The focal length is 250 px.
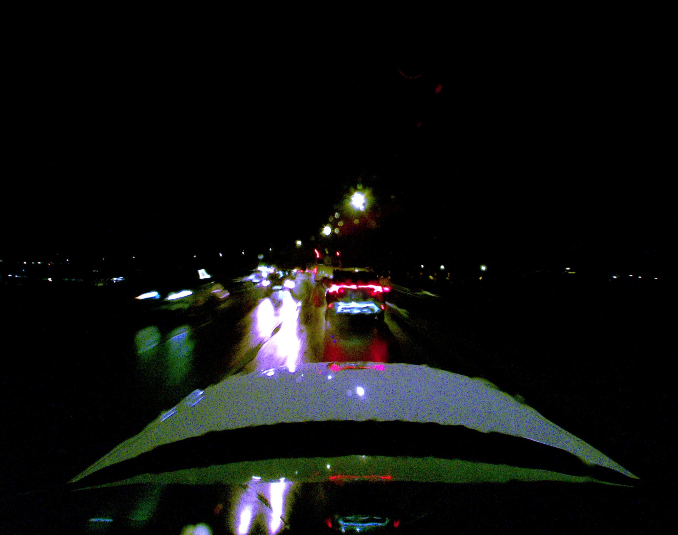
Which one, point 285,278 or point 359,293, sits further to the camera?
point 285,278

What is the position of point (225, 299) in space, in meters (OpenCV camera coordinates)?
(-4.99, 1.40, 10.73)

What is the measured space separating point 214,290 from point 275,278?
5.72m

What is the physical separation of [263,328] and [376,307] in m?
2.92

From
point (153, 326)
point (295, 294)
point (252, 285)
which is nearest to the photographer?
point (153, 326)

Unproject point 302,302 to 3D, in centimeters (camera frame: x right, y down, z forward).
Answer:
(-176, 151, 1073)

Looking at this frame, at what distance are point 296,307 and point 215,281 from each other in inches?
132

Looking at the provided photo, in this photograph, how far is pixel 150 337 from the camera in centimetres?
791

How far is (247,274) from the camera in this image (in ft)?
121

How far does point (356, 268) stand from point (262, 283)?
10214 millimetres

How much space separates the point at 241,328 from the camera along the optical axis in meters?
6.29

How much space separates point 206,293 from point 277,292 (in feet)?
19.7

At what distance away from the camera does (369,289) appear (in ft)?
21.2

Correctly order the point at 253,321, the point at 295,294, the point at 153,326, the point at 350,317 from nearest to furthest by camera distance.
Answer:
1. the point at 350,317
2. the point at 253,321
3. the point at 153,326
4. the point at 295,294

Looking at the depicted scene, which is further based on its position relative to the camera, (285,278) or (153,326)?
(285,278)

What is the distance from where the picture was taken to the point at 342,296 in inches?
251

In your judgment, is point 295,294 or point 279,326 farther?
point 295,294

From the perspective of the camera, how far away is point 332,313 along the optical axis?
634cm

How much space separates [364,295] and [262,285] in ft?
34.2

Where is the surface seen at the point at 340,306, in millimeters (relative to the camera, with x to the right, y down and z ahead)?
(-68, 985, 6323)

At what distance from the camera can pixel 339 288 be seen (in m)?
6.43

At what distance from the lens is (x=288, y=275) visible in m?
17.4

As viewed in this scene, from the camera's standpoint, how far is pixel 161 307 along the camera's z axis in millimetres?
8215
